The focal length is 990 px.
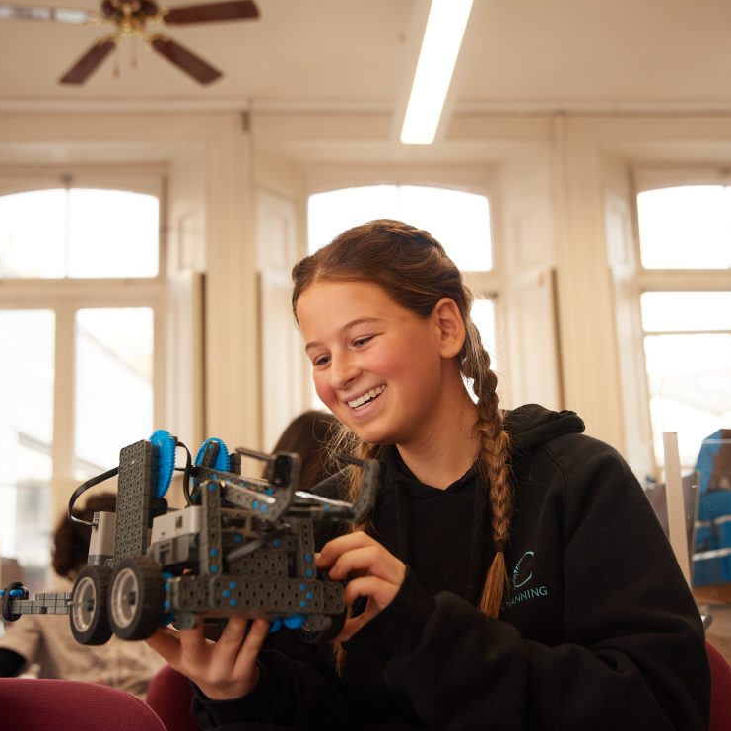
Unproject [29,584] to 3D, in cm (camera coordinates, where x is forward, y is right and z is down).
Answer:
(576, -195, 127)

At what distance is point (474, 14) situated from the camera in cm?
391

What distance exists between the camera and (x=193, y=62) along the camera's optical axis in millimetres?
4789

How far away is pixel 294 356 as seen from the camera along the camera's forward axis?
6062mm

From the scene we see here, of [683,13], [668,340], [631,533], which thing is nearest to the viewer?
[631,533]

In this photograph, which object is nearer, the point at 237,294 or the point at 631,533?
the point at 631,533

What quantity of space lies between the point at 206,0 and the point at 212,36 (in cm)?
27

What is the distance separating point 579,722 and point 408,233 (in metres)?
0.85

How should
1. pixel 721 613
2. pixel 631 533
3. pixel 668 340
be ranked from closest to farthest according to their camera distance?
pixel 631 533, pixel 721 613, pixel 668 340

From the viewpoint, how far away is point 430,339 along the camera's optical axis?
1.59m

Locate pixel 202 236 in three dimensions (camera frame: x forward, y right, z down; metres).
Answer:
(5.91, -0.97, -0.76)

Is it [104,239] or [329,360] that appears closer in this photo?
[329,360]

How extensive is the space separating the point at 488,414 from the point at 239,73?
451cm

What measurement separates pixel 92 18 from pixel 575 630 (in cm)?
394

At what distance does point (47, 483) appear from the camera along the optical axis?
593 cm

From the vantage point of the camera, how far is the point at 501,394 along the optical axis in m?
1.85

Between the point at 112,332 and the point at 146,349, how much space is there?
0.76 ft

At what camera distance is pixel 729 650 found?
8.87 feet

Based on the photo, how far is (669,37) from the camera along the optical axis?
5.44 metres

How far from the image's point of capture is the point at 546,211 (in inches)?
239

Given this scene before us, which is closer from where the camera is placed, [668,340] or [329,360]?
[329,360]

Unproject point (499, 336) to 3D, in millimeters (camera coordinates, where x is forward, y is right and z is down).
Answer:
(1938, 262, -57)

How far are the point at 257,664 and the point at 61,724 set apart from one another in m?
0.29
